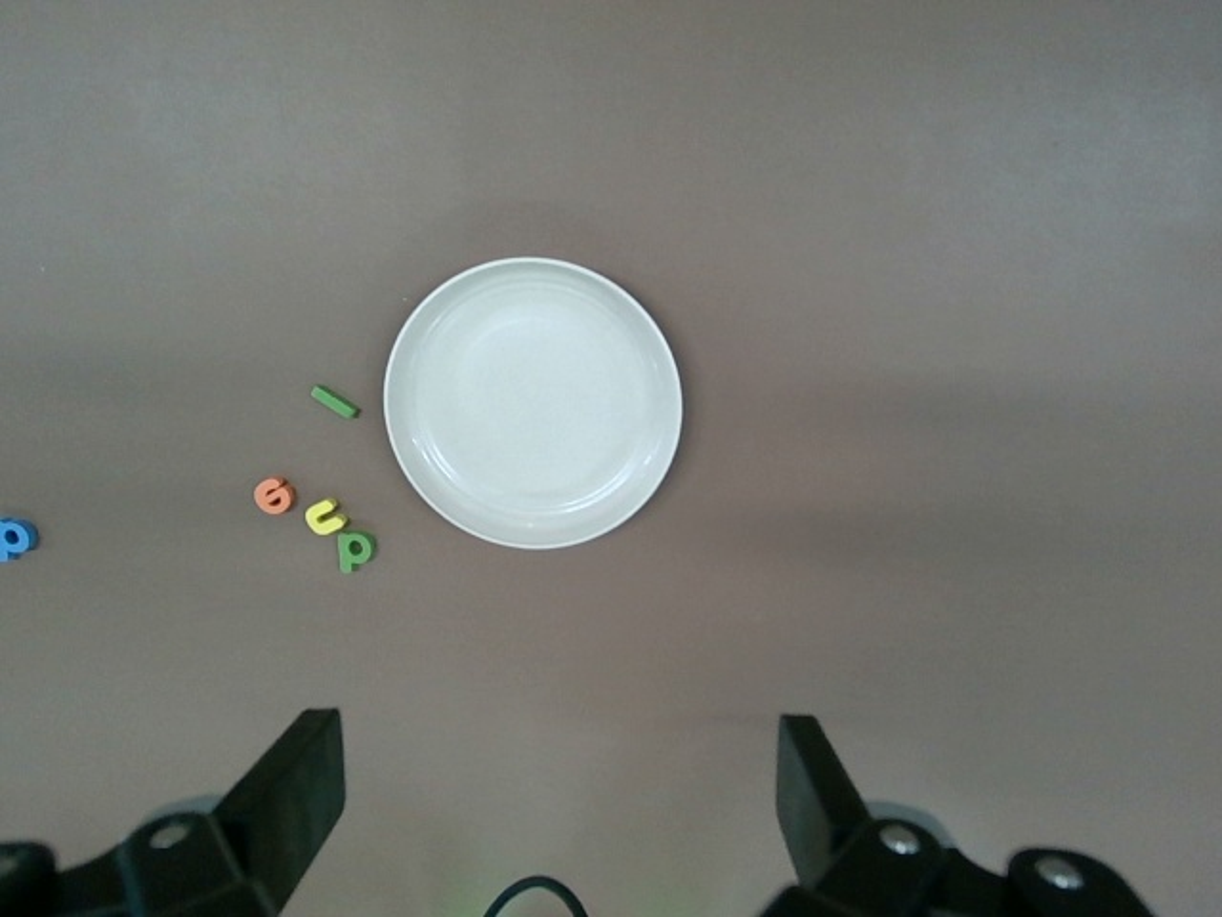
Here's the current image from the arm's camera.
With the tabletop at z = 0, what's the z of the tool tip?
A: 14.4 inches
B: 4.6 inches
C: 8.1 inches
A: 14.4 inches
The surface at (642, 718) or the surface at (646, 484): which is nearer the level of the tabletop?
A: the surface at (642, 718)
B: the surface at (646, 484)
A: the surface at (642, 718)
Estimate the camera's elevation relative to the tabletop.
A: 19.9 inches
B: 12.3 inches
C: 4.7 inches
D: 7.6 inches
A: 19.9 inches
